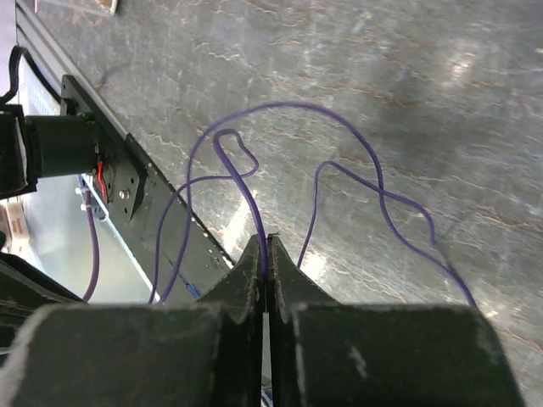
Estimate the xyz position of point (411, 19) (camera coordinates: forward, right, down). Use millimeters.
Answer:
(139, 60, -79)

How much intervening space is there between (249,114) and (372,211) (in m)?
0.101

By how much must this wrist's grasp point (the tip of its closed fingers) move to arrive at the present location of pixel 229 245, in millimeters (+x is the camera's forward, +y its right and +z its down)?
(103, -28, 13)

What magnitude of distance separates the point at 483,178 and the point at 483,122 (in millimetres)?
22

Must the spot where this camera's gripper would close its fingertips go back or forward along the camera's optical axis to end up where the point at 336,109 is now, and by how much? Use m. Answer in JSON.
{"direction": "forward", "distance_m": 0.022}

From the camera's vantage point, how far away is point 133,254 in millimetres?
363

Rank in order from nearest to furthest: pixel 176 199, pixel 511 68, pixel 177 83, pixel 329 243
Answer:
pixel 511 68, pixel 329 243, pixel 177 83, pixel 176 199

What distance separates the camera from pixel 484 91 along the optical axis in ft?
0.418

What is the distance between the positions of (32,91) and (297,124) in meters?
0.509

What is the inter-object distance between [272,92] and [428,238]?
118mm

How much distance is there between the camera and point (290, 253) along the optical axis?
0.212 meters

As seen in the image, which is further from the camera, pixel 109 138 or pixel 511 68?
pixel 109 138

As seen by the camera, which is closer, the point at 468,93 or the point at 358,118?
the point at 468,93

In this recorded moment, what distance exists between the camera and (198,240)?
0.277m

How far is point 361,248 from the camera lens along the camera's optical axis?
0.177 metres

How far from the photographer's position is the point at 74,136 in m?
0.328

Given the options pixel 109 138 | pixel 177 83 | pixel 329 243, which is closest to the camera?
pixel 329 243

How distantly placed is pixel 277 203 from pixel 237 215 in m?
0.042

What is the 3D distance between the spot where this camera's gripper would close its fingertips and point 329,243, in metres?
0.054

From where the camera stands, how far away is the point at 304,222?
7.85 inches

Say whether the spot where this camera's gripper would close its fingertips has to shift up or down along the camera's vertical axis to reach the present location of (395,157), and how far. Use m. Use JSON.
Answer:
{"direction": "up", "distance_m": 0.040}

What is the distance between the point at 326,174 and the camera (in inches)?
7.19

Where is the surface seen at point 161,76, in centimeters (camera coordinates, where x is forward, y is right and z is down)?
(27.1, -8.9, -10.5)

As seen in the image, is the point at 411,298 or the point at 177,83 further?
the point at 177,83

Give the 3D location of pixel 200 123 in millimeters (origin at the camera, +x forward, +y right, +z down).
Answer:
(248, -52, -60)

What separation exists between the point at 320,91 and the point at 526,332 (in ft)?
0.467

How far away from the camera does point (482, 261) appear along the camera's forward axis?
0.139 meters
